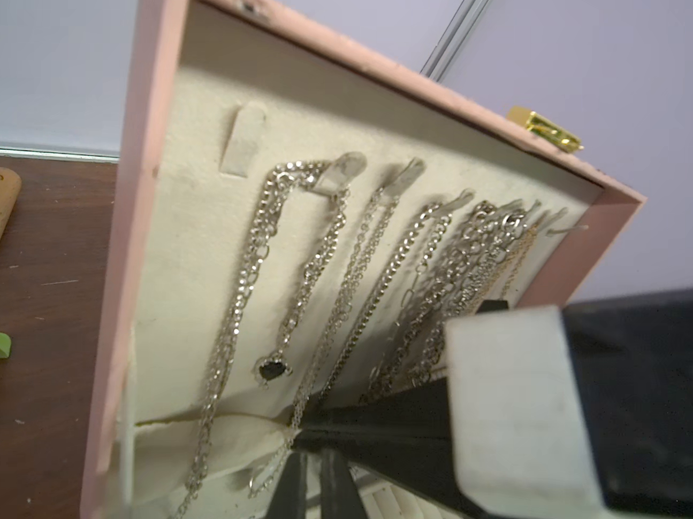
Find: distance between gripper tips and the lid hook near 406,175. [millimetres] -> 77 millimetres.
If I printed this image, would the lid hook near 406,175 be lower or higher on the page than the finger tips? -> Higher.
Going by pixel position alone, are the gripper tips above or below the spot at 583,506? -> Above.
